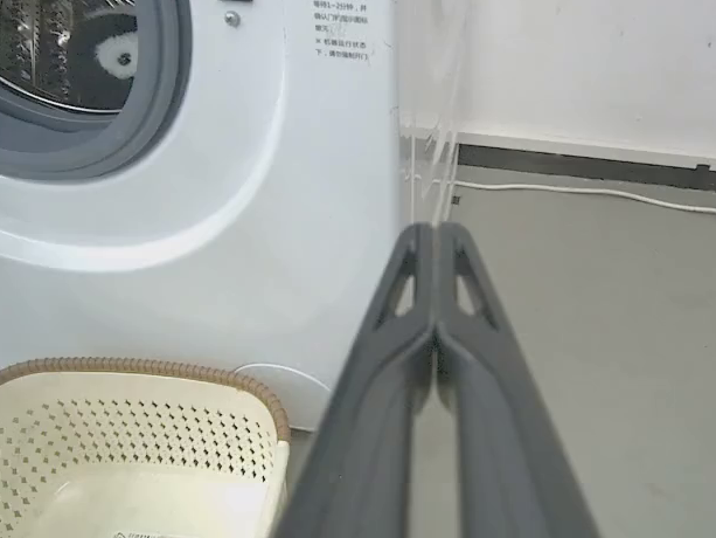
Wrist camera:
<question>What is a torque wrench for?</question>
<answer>It tightens bolts or nuts to a set torque.</answer>
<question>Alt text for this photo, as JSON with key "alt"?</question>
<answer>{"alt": "A gray gripper in front of a white front-loading washing machine and a cream basket"}</answer>
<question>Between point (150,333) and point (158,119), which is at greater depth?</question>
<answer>point (150,333)</answer>
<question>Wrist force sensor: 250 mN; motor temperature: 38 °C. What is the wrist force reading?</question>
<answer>250 mN</answer>
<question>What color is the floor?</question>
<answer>Plain gray</answer>
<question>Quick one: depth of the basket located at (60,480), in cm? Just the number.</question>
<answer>61.9</answer>
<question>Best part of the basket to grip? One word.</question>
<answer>Rim</answer>
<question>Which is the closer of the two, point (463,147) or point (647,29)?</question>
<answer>point (647,29)</answer>
